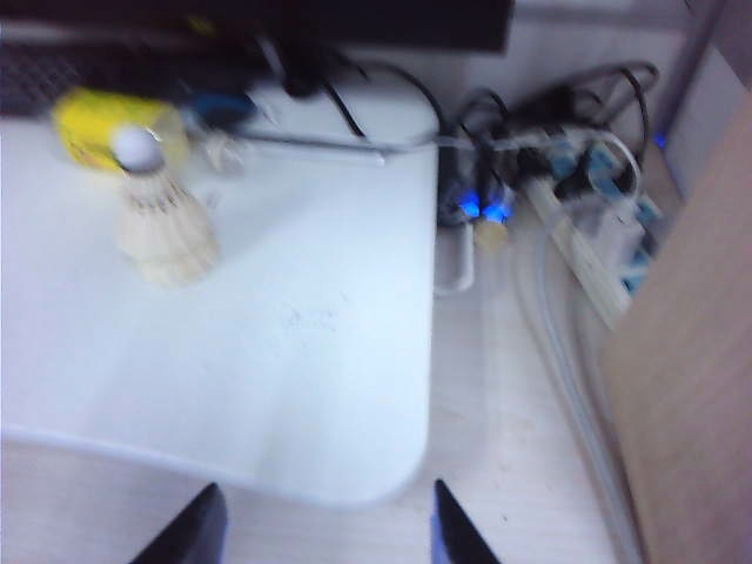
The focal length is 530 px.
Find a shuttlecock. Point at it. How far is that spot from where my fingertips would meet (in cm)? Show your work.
Where the fingertips would meet: pixel (332, 488), depth ≈ 9.6 cm
Shuttlecock: pixel (166, 234), depth ≈ 36.9 cm
Ahead = object depth - fingertip depth = 36.9 - 9.6 = 27.3 cm
Right of the fingertips ≈ -14.0 cm
Down from the fingertips ≈ -6.9 cm
Total distance = sqrt(ahead^2 + right^2 + down^2) = sqrt(27.3^2 + (-14.0)^2 + (-6.9)^2) = 31.4 cm
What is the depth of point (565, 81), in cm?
59.5
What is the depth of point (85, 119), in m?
0.448
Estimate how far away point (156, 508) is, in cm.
35.0
